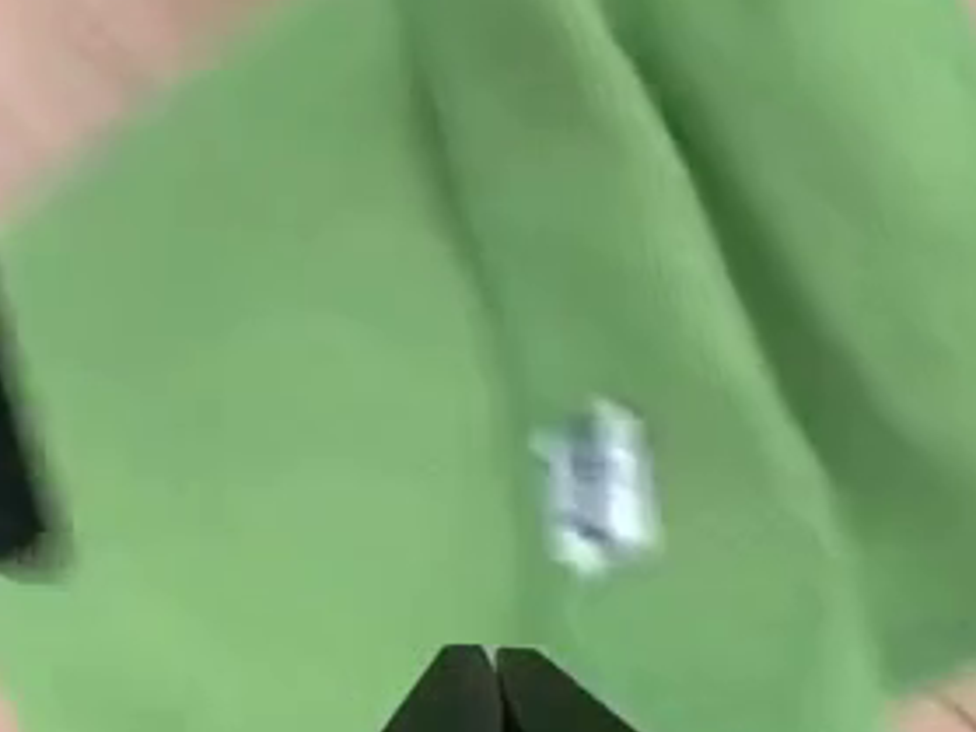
Question: the depth at the white label, in inches? Number only.
Answer: 7.5

Question: Tell me the width of the white label in the real world. In inches, please. Number only.
Answer: 0.7

Question: Please estimate the real-world length of the white label, taking its longest visible dimension. In inches, please. Number only.
Answer: 1.1

Question: How far would I have to move to get from the towel at (344, 457) to the white label at (592, 492) in a straight line, in inches? Number only.
Answer: 1.8

Question: distance camera the towel
In inches, please. Number only.
Answer: 8.1

